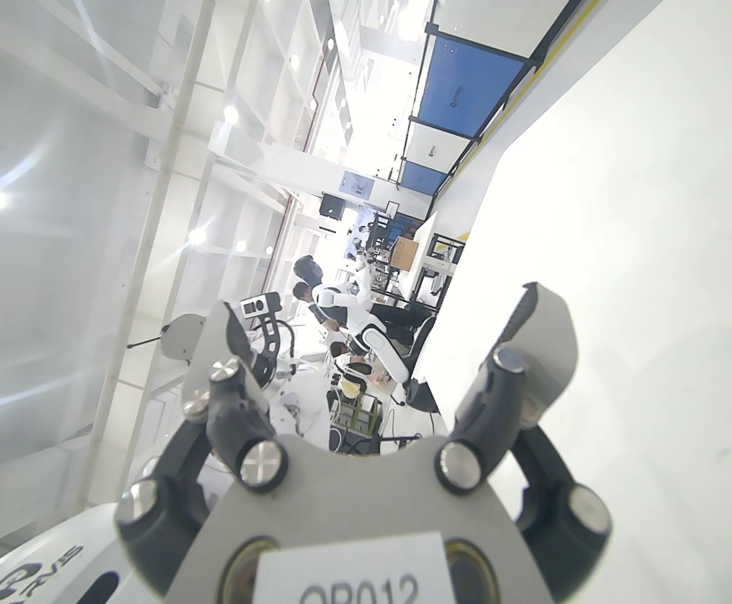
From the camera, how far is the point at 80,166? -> 2.72 m
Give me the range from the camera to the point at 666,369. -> 0.17 m
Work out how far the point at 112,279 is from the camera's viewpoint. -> 3.38 m
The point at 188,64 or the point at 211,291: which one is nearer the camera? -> the point at 188,64
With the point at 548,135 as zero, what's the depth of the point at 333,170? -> 4.41 m
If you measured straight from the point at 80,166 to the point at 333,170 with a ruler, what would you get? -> 3.36 m
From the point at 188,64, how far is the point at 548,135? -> 5.04 m
